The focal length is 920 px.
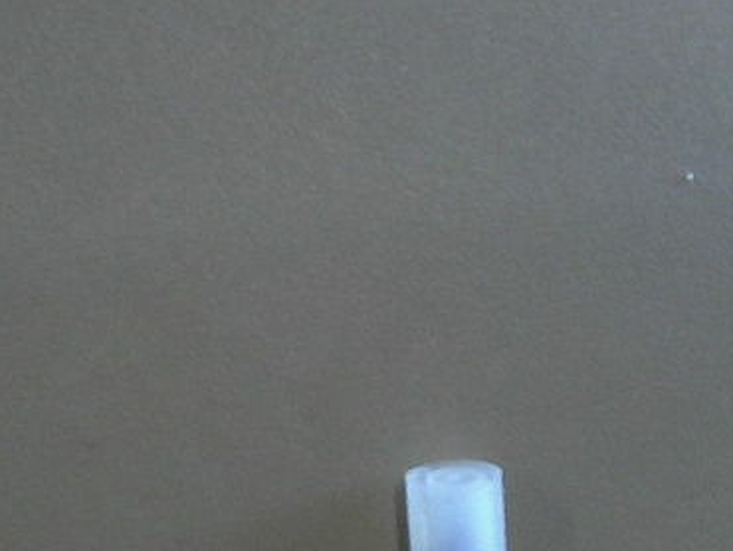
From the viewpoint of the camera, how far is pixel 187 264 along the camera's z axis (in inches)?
5.84

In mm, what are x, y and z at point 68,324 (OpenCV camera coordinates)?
(-49, 8, 147)

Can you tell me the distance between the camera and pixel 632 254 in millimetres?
155

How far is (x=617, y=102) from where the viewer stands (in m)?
0.153

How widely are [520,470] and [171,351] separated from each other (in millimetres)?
62

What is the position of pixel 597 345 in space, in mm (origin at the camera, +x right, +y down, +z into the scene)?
(39, 12, 155)

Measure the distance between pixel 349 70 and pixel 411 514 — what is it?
72 mm

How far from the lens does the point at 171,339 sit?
14.9cm

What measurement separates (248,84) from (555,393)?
7.2 cm

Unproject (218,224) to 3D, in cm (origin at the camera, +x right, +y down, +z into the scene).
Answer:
(-2.4, -0.8, 14.8)

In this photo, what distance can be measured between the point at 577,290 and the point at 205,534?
0.075 meters

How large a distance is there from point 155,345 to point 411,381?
43 millimetres

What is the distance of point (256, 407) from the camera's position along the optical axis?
5.94 inches

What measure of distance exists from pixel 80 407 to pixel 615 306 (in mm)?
90

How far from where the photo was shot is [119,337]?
5.83 inches

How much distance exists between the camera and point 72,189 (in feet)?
0.479

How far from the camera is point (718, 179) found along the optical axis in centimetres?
15.5

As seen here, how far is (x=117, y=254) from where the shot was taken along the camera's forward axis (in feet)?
0.484
